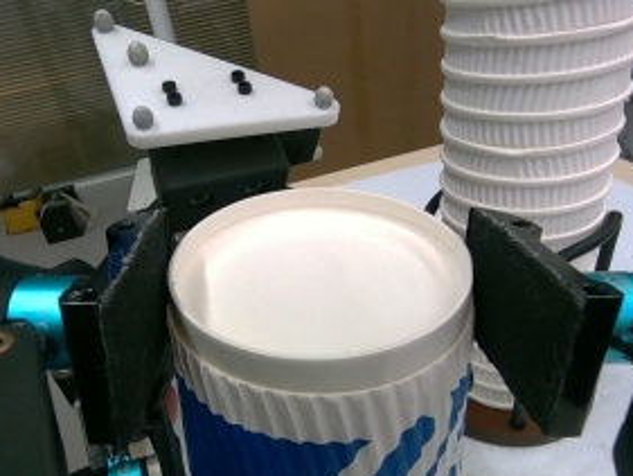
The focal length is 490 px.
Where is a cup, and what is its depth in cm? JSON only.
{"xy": [314, 373], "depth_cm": 7.7}
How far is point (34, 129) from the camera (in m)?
2.445
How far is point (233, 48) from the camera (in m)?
2.262
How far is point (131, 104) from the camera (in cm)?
15.2
